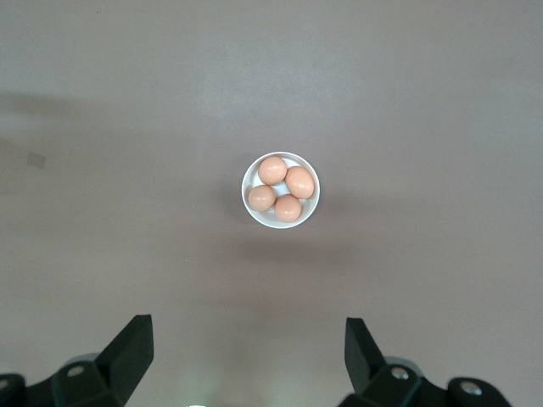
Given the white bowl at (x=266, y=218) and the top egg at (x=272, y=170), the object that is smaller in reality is the top egg.
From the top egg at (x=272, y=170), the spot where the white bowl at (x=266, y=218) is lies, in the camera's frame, 0.9 centimeters left, 7.4 centimeters down and 2.6 centimeters forward.
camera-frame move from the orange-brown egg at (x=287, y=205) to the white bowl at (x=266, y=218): 3.2 centimeters left, 2.0 centimeters down and 1.2 centimeters forward
